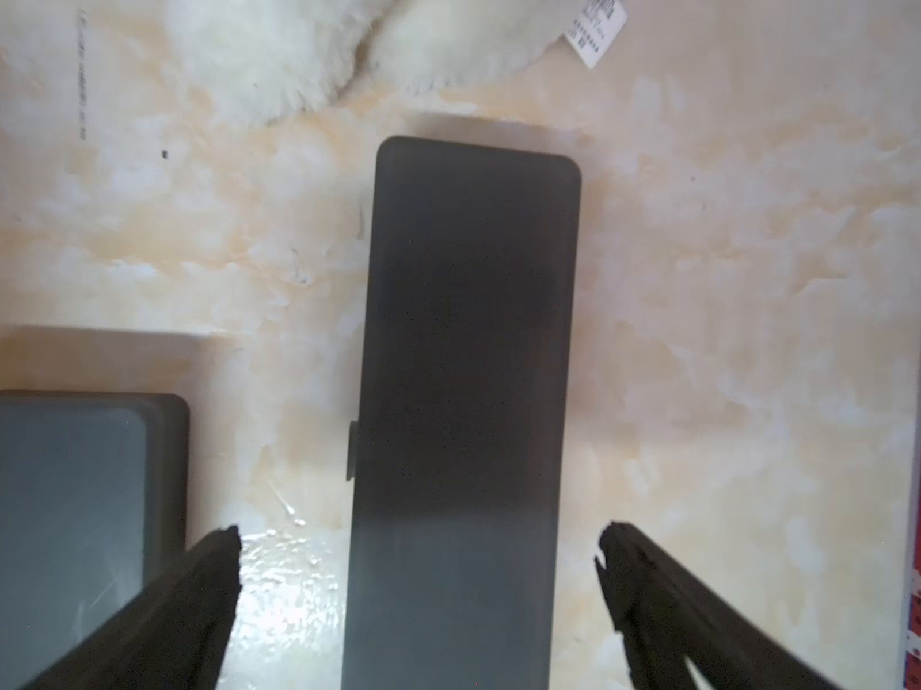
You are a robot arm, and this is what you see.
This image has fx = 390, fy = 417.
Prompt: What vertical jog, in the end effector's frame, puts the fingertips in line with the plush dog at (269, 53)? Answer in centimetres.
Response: The TCP, moving up or down in the tool frame to center on the plush dog at (269, 53), needs to go 10.8 centimetres up.

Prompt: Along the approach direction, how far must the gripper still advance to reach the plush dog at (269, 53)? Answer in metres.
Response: Approx. 0.077 metres.

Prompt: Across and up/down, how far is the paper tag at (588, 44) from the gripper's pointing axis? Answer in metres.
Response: Move the gripper 0.066 metres to the right and 0.117 metres up.

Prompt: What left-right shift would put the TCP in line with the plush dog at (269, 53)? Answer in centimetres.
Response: Close to 4.6 centimetres to the left.

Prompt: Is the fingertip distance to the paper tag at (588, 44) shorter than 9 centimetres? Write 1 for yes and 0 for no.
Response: 0

